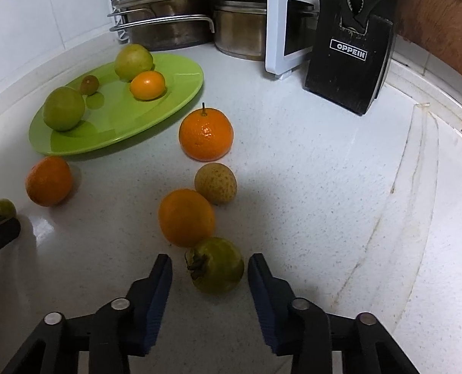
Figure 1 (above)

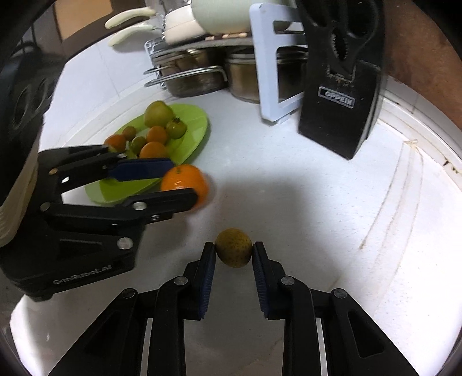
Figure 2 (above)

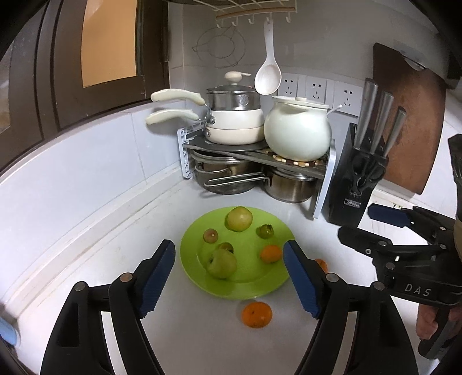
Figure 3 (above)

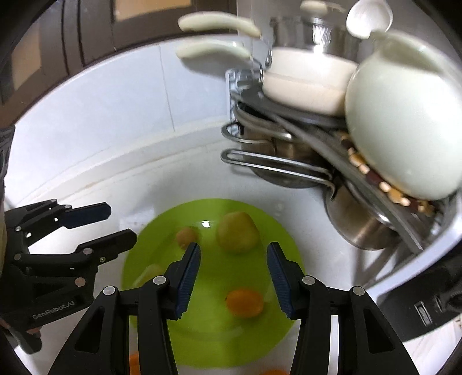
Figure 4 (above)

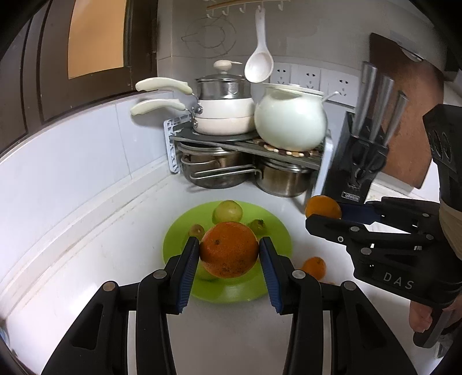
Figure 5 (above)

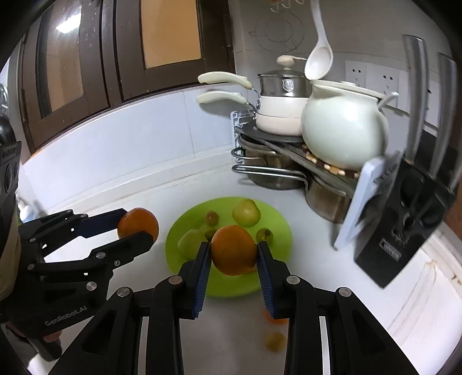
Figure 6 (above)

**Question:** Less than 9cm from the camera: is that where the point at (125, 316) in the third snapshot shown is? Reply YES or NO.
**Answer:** YES

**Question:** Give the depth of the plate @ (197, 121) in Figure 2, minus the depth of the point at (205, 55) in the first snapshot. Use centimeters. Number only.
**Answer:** -9.8

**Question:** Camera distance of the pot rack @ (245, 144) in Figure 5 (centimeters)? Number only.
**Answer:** 36.5

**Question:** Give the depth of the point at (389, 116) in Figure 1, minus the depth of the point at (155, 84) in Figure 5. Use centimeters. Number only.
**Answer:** -6.0

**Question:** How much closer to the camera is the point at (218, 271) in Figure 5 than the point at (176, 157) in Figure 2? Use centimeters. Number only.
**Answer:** 9.3

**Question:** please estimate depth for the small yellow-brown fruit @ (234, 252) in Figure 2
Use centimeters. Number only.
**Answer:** 11.0

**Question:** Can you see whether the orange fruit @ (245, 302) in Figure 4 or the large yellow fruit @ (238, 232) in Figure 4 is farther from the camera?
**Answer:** large yellow fruit

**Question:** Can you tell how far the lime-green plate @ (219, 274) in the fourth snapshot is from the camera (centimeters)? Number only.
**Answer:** 19.8

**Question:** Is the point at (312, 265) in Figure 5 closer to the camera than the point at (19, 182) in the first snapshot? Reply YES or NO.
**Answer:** NO

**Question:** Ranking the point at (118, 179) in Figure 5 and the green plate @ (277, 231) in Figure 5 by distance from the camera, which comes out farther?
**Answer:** point at (118, 179) in Figure 5

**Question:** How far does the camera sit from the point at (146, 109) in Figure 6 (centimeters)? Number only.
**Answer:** 38.0

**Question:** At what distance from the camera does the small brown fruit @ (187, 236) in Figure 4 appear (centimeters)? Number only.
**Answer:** 20.9

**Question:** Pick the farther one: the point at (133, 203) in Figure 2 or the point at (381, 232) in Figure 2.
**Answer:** point at (381, 232) in Figure 2

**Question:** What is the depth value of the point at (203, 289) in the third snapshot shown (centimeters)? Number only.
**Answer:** 24.6

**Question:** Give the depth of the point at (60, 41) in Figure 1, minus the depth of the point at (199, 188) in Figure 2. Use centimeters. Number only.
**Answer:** 18.5

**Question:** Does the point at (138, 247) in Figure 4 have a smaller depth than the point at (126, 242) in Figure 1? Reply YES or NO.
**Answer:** NO

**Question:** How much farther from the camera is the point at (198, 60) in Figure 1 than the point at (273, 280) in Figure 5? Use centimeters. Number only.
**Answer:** 24.4

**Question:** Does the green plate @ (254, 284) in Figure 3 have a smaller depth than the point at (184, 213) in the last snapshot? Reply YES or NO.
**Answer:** YES

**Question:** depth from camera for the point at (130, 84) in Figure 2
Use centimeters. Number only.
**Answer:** 36.8

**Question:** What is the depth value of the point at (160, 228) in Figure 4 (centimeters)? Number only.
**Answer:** 22.9

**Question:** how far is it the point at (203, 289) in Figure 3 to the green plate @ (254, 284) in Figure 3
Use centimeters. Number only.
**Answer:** 8.2

